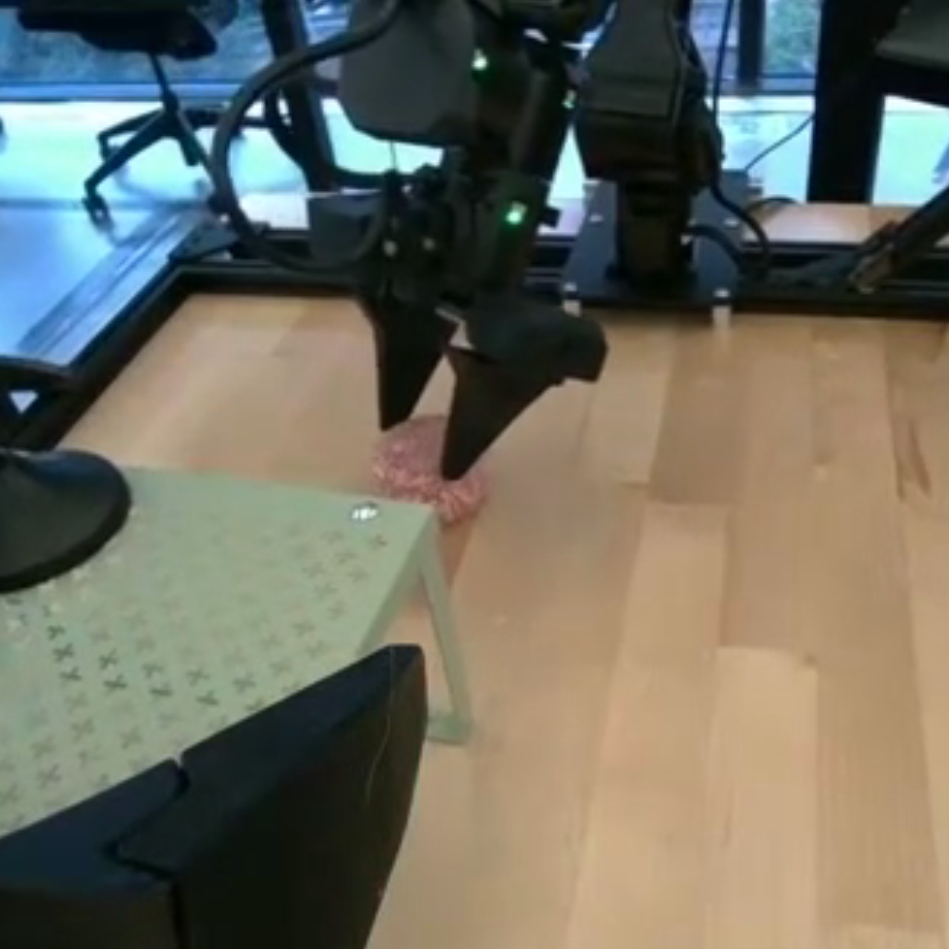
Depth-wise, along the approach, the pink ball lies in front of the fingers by 40.5 centimeters.
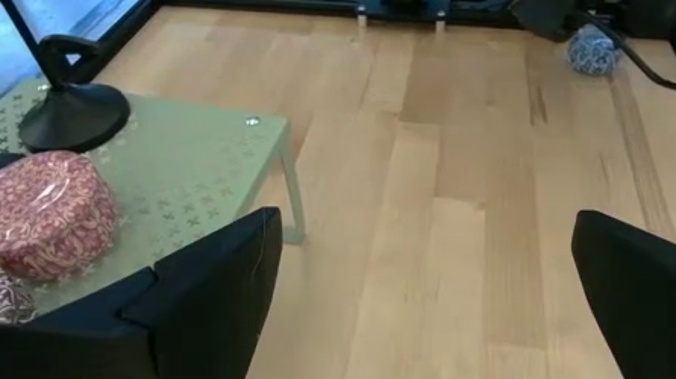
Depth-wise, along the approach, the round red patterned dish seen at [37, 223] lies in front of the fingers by 10.4 centimeters.
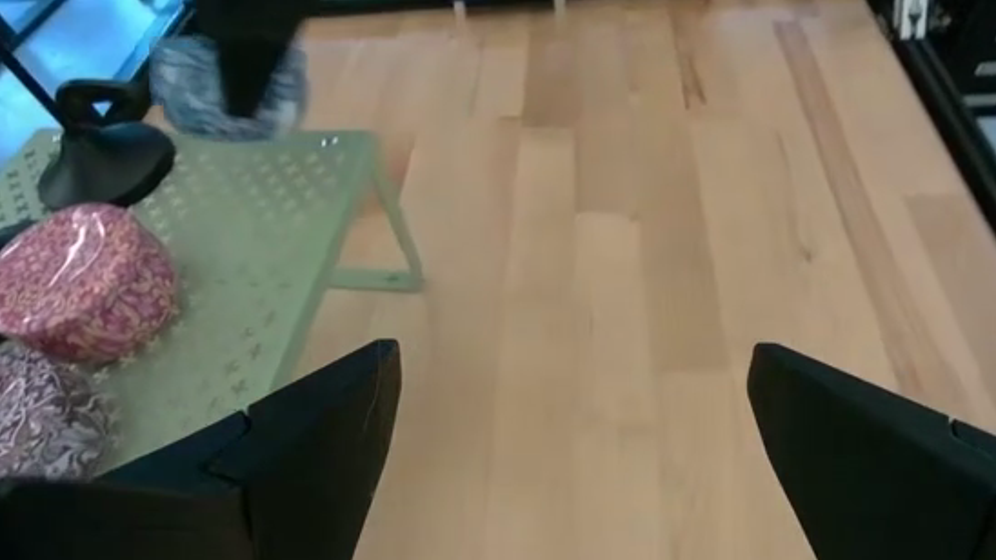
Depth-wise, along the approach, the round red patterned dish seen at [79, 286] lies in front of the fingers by 10.6 centimeters.
